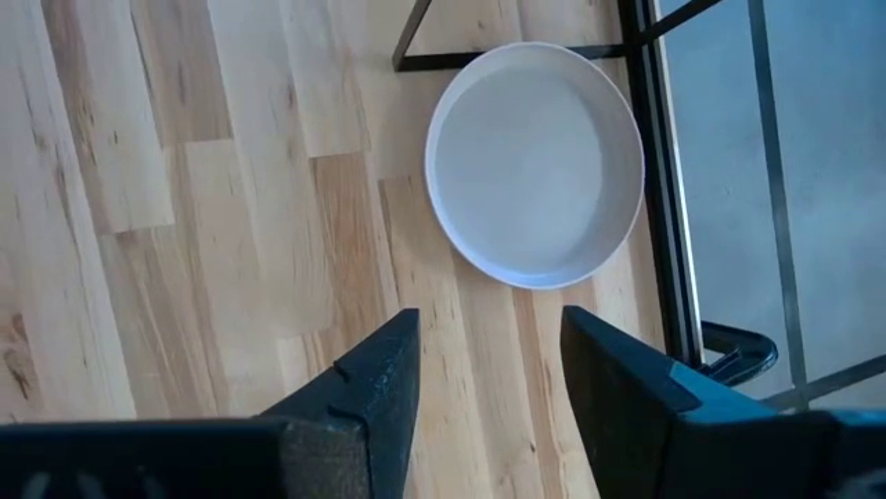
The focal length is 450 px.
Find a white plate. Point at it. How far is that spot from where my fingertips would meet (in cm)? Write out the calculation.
Where the fingertips would meet: pixel (495, 327), depth ≈ 10.9 cm
White plate: pixel (533, 150), depth ≈ 36.2 cm
Ahead = object depth − fingertip depth = 36.2 − 10.9 = 25.3 cm
Right of the fingertips ≈ 5.5 cm
Down from the fingertips ≈ -9.9 cm
Straight-line distance = √(ahead² + right² + down²) = √(25.3² + 5.5² + (-9.9)²) = 27.7 cm
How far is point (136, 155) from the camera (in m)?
0.277
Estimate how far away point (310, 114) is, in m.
0.309
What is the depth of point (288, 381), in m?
0.309
